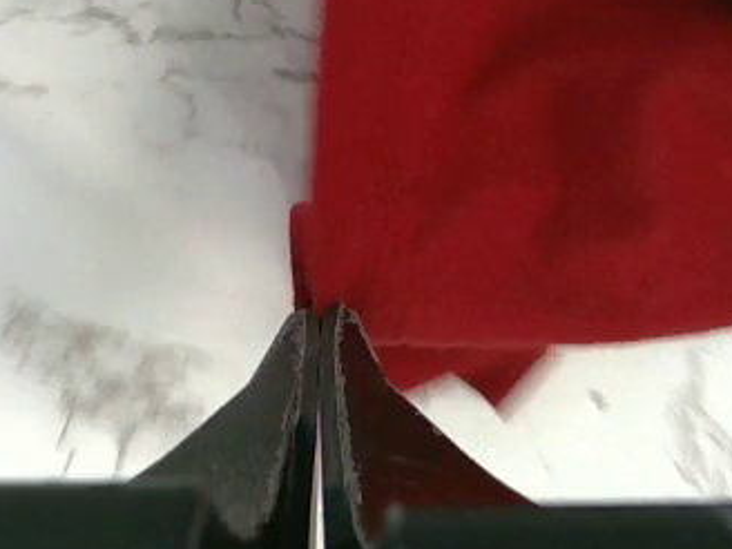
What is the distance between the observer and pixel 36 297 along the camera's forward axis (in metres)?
0.194

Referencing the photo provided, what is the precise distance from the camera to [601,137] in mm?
184

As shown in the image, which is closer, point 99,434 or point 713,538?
point 713,538

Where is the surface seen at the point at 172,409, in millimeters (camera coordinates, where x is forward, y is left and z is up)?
(209, 46, -32)

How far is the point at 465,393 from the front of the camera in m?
0.224

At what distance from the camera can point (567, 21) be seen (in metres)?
0.187

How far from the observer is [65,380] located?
0.201 m

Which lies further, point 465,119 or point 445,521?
point 465,119

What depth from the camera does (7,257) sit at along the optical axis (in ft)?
0.623

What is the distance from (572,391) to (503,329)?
0.152 ft

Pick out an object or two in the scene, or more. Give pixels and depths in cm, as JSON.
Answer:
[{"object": "red cloth", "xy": [652, 41], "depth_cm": 18.2}]

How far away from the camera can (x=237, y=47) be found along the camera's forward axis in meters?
0.186

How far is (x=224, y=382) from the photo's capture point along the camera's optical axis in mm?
209

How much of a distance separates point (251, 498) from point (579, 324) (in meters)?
0.134

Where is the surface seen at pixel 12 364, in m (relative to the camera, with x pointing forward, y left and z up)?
(0.197, 0.081, -0.021)

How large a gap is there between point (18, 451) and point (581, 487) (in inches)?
5.67

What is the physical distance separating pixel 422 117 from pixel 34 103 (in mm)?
83
